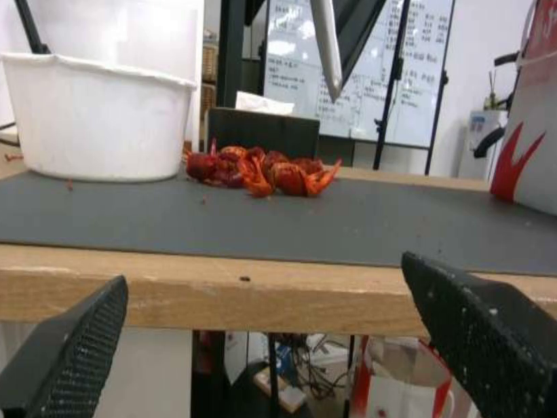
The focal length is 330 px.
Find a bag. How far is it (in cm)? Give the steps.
Position in the image: (401, 386)
Edge pixels: (350, 405), (452, 410)
Apparent size = sqrt((452 - 350)**2 + (410 - 405)**2) = 102 px
True size ~ 31.4 cm
Depth = focal length * true size / apparent size = 330 * 31.4 / 102 = 101.6 cm
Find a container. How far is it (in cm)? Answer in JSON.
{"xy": [96, 121], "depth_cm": 32.6}
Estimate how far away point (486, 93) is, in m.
2.672
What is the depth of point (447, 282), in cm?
9.3
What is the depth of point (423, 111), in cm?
258.1
